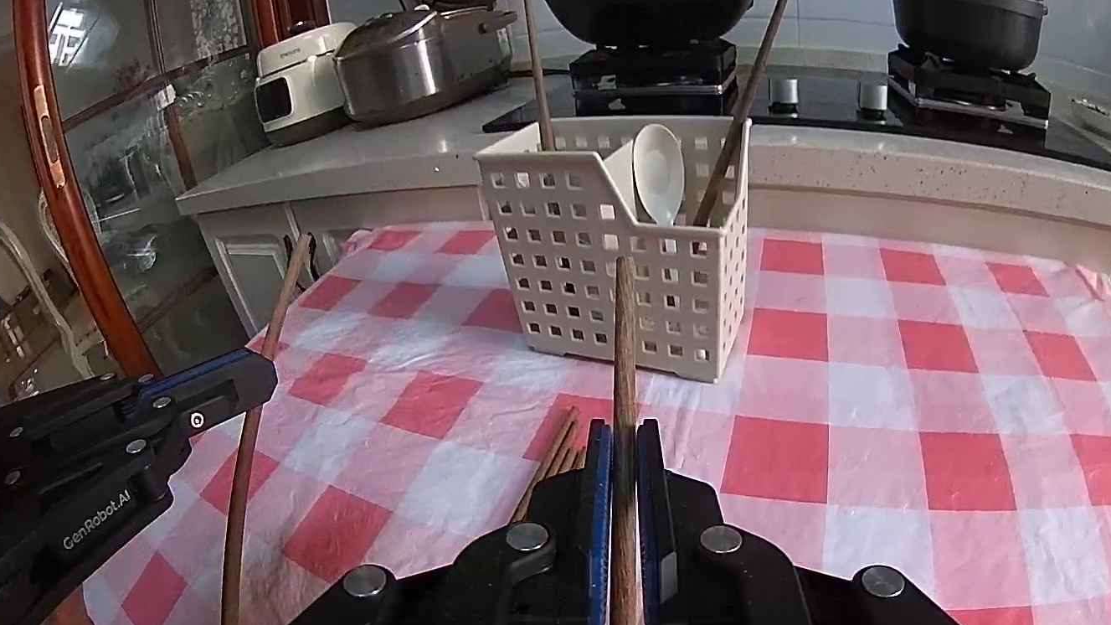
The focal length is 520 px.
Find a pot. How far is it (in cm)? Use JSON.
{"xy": [956, 12], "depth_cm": 46.0}
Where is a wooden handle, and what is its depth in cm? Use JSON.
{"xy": [626, 399], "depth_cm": 13.9}
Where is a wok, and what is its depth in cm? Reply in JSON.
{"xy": [672, 12], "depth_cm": 57.0}
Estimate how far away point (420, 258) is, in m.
0.526
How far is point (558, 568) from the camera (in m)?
0.077
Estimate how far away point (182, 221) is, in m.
0.937
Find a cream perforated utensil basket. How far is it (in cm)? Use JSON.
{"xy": [561, 217], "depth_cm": 29.1}
